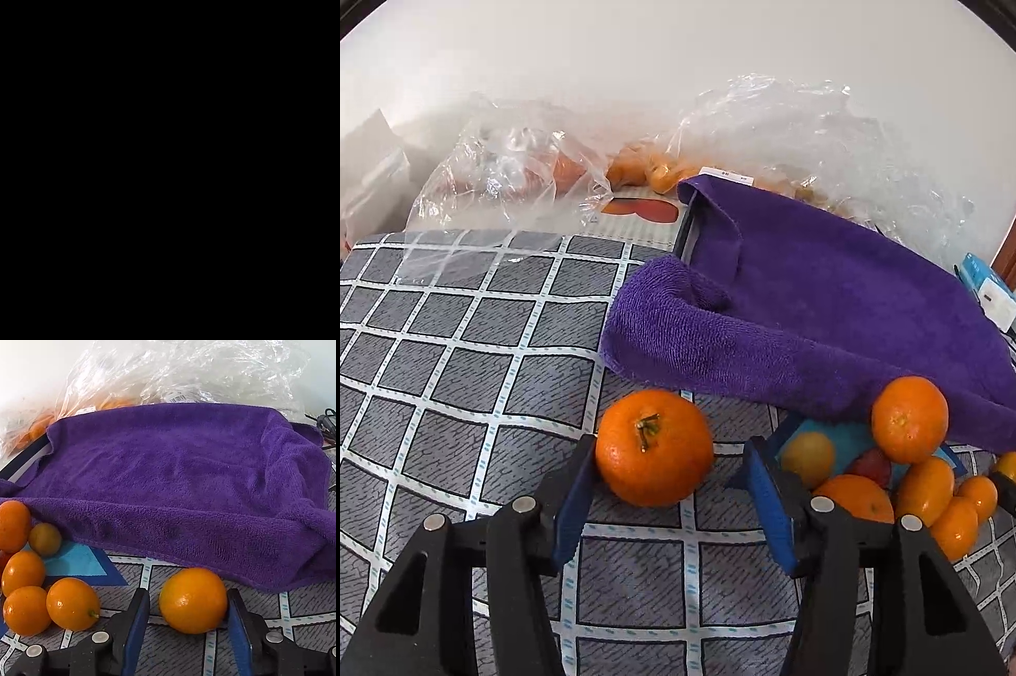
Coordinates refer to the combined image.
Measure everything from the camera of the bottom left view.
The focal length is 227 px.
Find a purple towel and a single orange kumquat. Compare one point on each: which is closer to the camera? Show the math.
Purple towel: pixel (182, 485), depth ~ 18.6 cm
Single orange kumquat: pixel (193, 600), depth ~ 10.0 cm
Comparison: 10.0 < 18.6
Closer: single orange kumquat
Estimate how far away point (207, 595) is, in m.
0.10
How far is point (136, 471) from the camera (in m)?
0.21
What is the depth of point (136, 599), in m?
0.10
